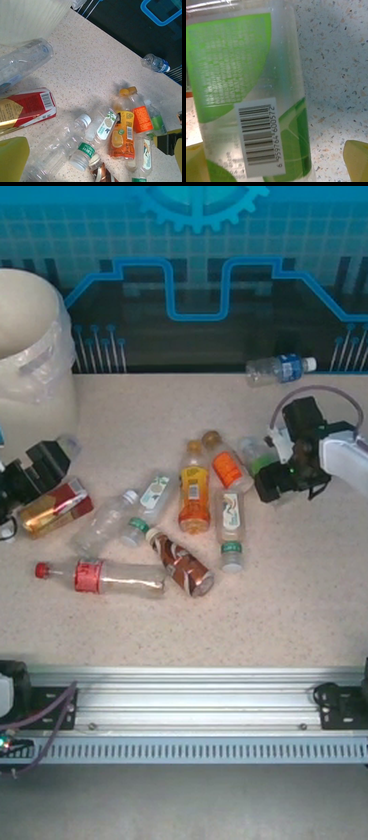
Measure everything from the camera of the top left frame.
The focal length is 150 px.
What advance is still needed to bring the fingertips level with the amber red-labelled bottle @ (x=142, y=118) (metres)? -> 0.300 m
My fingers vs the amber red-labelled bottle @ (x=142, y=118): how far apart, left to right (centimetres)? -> 12.7 cm to the right
